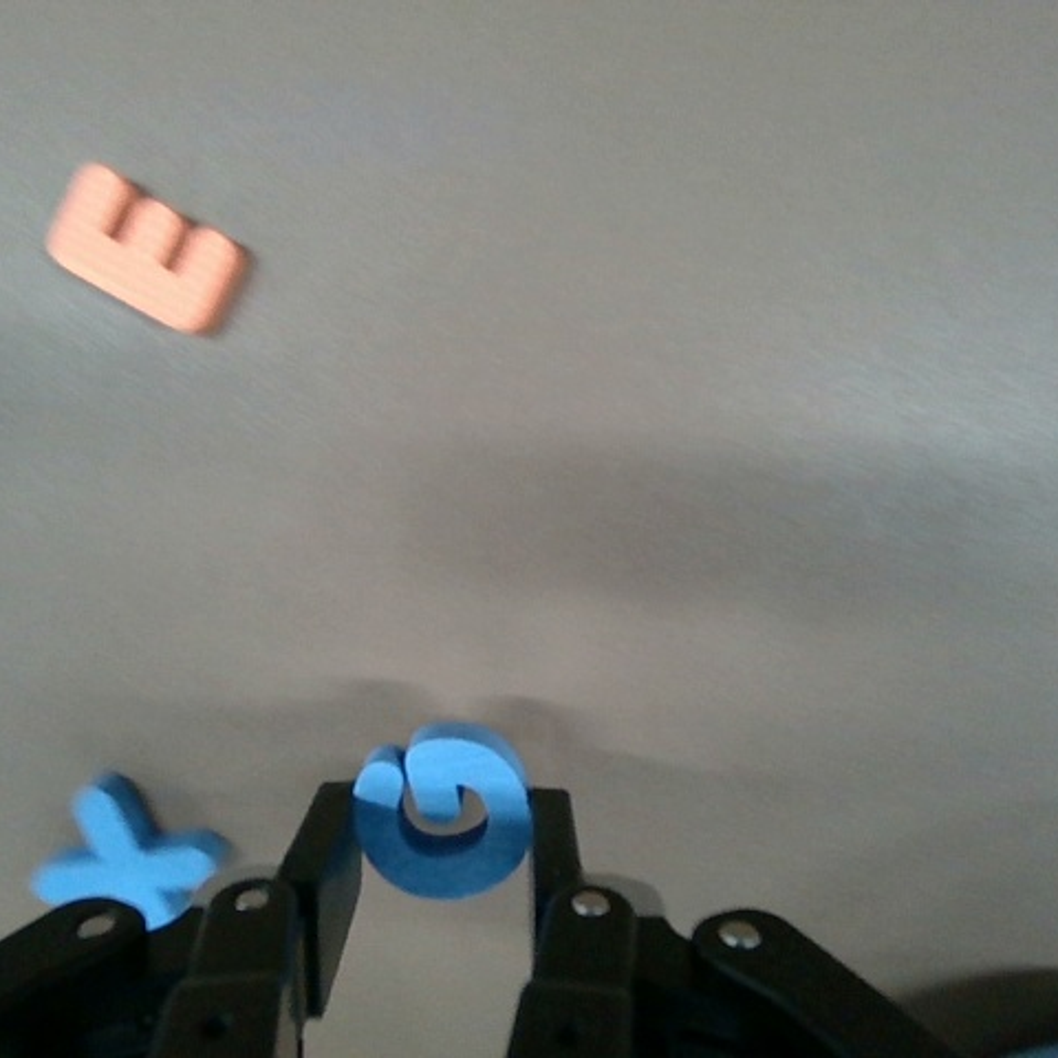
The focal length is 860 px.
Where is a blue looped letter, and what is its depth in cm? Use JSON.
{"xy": [452, 759], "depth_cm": 14.4}
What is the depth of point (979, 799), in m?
0.186
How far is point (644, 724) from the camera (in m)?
0.183
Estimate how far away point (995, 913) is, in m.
0.190
